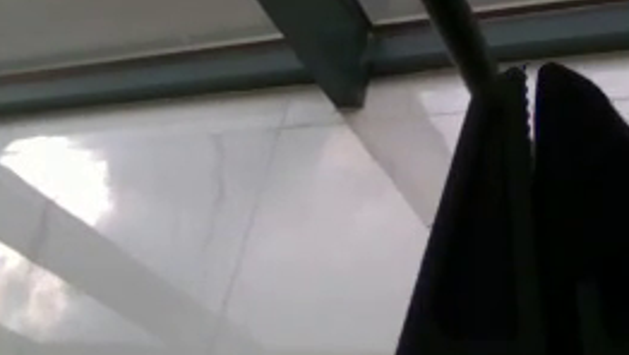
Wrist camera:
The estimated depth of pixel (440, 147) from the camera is 146 centimeters.
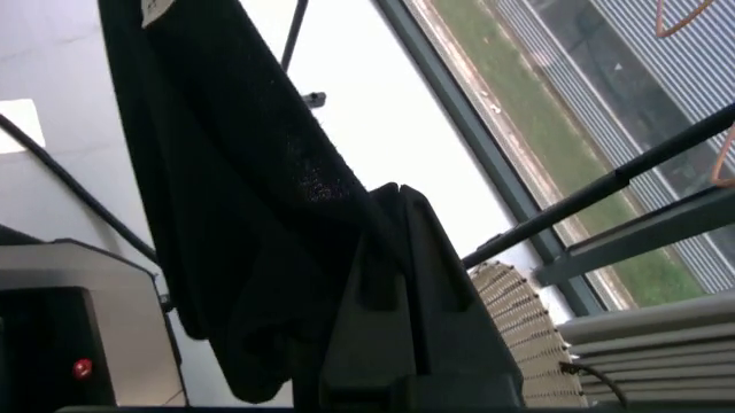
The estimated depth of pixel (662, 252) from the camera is 114 centimeters.
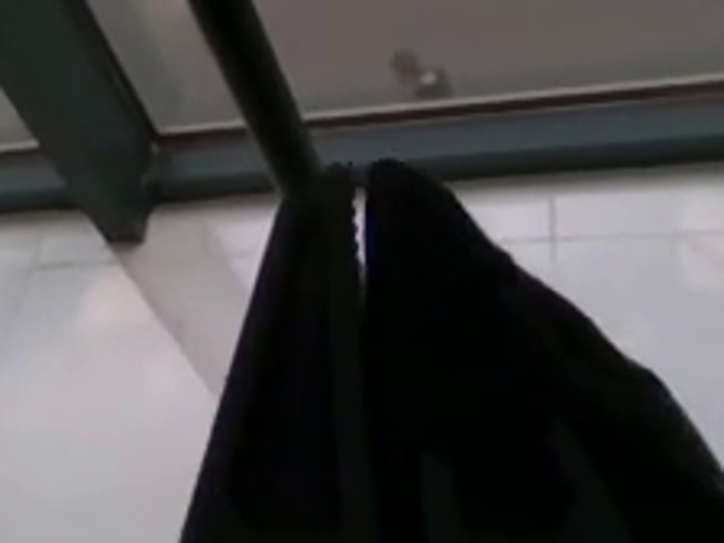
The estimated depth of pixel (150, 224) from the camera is 161 centimeters.
